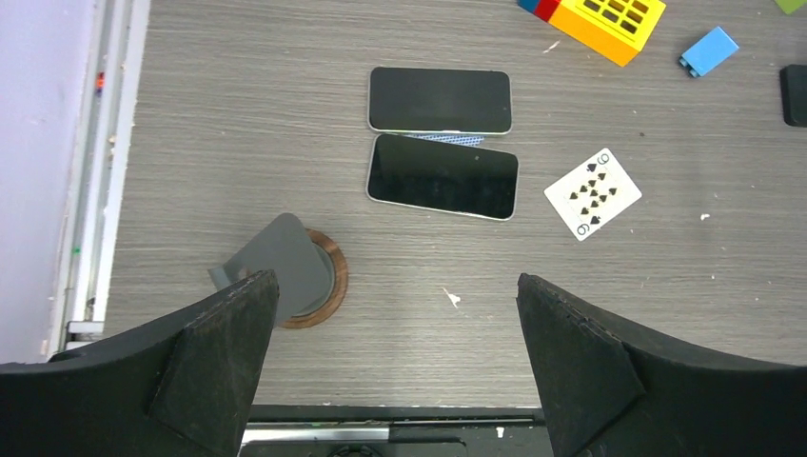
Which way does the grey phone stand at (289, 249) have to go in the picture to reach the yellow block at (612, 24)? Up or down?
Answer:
Up.
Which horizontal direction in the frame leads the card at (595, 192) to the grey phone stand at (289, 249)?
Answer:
Left.
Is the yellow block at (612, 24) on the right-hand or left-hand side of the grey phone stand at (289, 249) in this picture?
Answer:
Right.
